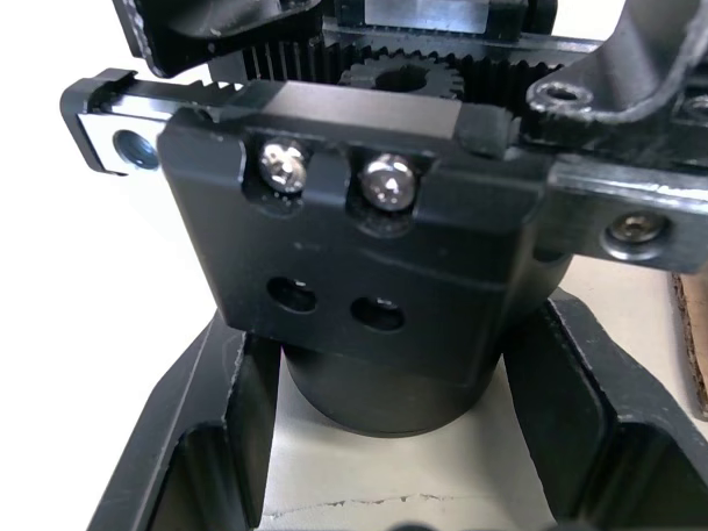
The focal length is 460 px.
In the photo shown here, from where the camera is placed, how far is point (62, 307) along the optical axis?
11.0 cm

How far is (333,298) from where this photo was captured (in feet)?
0.169

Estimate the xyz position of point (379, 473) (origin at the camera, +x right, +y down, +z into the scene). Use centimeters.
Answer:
(0.5, 3.9, 8.5)

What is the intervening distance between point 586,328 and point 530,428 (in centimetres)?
1.9

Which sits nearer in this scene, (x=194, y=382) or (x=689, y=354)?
(x=194, y=382)

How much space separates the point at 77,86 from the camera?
60 mm

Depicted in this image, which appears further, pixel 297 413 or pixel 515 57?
pixel 297 413

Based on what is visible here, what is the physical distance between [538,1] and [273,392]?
0.073 m

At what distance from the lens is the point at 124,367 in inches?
3.90

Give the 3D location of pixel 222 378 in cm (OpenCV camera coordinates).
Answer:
(-1.8, 1.5, 6.3)

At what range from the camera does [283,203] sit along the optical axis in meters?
0.048

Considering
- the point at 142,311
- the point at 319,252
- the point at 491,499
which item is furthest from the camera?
the point at 142,311

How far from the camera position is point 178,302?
109 millimetres

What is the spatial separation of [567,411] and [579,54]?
0.049 meters

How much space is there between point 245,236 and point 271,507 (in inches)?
2.22

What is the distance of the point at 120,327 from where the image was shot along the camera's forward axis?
10.6 centimetres

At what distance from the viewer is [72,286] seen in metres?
0.114

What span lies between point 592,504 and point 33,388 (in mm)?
106

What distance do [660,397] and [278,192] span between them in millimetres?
54

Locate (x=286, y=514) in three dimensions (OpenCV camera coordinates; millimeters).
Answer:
(-12, 44, 81)

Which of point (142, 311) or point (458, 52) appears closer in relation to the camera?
point (458, 52)

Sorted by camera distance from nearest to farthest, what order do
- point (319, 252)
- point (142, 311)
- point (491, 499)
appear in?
point (319, 252) < point (491, 499) < point (142, 311)

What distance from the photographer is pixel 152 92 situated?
61 millimetres
